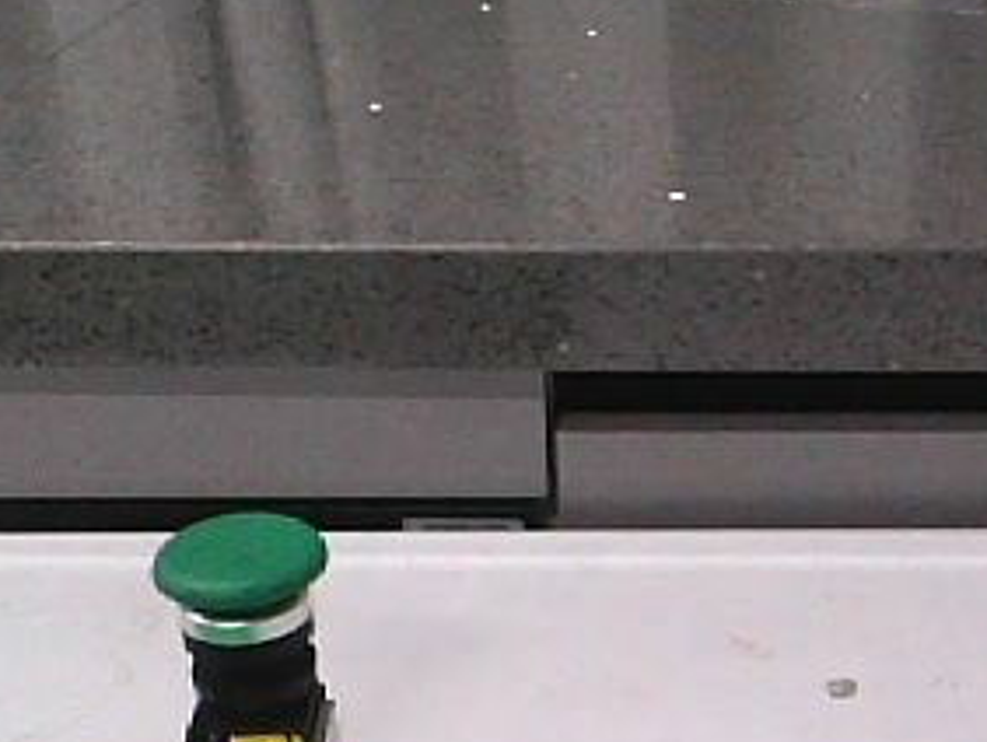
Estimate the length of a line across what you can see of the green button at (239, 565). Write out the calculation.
Real span ≈ 3.6 cm
Edge pixels: (154, 574), (322, 557)
Span in pixels = sqrt((322 - 154)^2 + (574 - 557)^2) = 169 px
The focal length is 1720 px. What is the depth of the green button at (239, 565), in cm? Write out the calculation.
Distance from the camera = focal length * real span / span in pixels = 1720 * 3.6 / 169 = 36.6 cm
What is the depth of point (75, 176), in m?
0.570
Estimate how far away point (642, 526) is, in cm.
56.8
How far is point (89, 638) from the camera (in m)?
0.503
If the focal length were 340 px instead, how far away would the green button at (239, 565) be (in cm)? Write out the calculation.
Distance from the camera = focal length * real span / span in pixels = 340 * 3.6 / 169 = 7.2 cm
